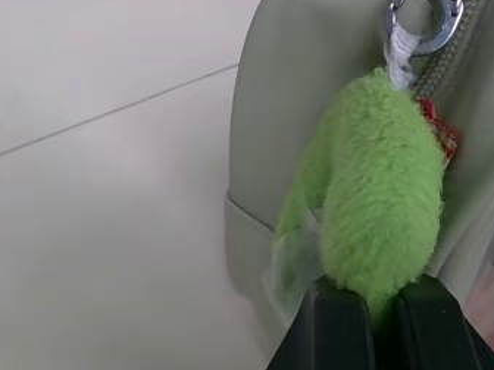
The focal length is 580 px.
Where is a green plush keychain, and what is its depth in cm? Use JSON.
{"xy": [369, 176], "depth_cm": 8.7}
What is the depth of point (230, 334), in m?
0.22
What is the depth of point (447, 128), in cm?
10.5
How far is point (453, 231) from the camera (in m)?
0.10
